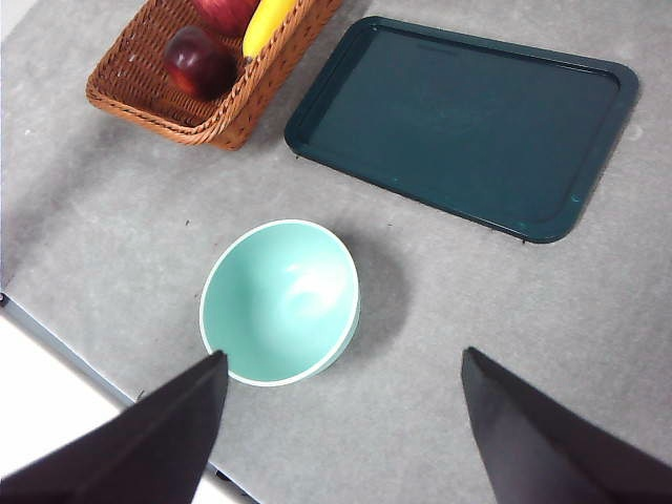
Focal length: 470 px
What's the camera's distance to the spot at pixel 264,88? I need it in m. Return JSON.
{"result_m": 0.45}
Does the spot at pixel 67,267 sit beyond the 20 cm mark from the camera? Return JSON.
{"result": true}
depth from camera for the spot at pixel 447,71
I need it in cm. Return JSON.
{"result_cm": 42}
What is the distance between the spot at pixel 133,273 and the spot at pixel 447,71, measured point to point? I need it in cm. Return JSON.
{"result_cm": 34}
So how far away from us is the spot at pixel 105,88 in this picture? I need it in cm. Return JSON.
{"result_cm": 49}
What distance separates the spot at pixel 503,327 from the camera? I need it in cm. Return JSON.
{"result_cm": 33}
